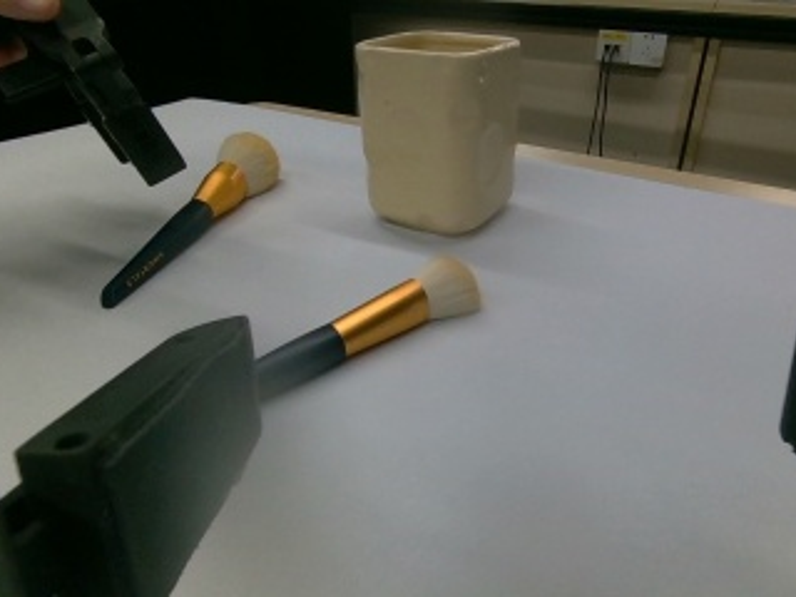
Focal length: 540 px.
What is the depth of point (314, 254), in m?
0.322
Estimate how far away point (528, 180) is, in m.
0.429
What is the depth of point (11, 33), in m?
0.272
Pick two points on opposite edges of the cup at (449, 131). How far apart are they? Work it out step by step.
Actual span: about 9.4 cm
Endpoints: (364, 131), (516, 131)
Span in the image = 516 - 364 = 152 px
